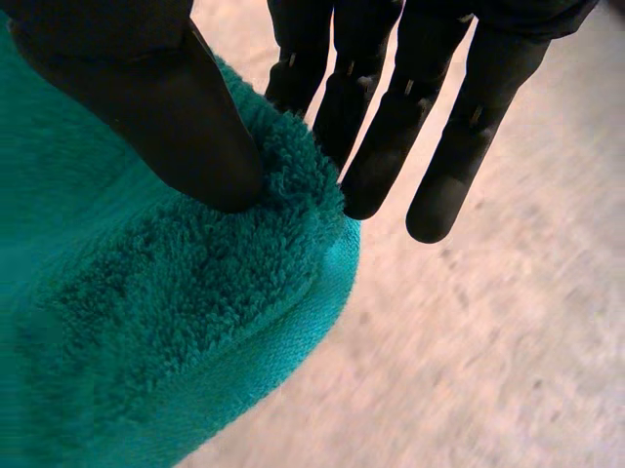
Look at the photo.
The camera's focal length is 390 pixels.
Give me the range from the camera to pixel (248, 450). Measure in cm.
49.2 cm

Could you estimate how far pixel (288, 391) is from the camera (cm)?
52.4 cm

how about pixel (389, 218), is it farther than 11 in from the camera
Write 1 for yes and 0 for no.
1

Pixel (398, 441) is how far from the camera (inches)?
21.1 in

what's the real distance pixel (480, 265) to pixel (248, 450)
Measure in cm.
46.4 cm

